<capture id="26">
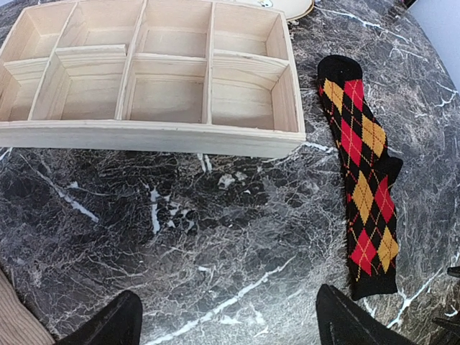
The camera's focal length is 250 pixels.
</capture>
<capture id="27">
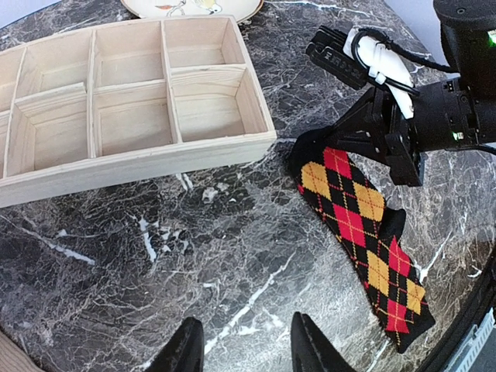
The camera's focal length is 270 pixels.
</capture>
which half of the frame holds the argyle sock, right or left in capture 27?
right
